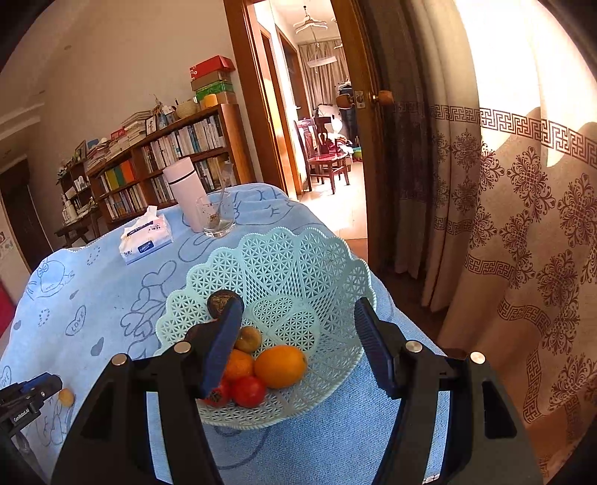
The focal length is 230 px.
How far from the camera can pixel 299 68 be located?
351.3cm

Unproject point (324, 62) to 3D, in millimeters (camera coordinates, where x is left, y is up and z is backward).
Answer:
(-593, 3681, -3549)

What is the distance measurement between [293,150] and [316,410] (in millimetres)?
2482

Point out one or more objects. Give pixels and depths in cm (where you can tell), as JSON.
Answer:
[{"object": "pale green lattice basket", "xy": [299, 261], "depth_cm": 26.0}, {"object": "small yellow fruit", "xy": [67, 397]}, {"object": "red tomato", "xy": [248, 391], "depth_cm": 14.2}, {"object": "dark fruit", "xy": [218, 300], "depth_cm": 23.2}, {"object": "brown kiwi", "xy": [248, 338], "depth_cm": 19.6}]

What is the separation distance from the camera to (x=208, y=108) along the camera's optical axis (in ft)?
3.467

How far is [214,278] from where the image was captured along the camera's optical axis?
26.5cm

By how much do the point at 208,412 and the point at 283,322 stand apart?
0.121 metres

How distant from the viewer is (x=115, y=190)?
1519 millimetres

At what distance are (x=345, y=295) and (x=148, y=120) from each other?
66.47 inches

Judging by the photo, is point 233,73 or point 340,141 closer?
point 233,73

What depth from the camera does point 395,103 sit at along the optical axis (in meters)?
0.760

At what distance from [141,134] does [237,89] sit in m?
0.727

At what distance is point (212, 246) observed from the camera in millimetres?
396

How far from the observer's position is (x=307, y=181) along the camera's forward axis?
9.470 ft

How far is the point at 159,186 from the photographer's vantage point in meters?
1.447

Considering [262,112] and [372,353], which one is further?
[262,112]

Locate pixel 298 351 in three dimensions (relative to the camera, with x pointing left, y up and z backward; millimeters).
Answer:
(-2, -84, -167)

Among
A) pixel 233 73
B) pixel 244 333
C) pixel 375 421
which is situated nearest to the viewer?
pixel 375 421
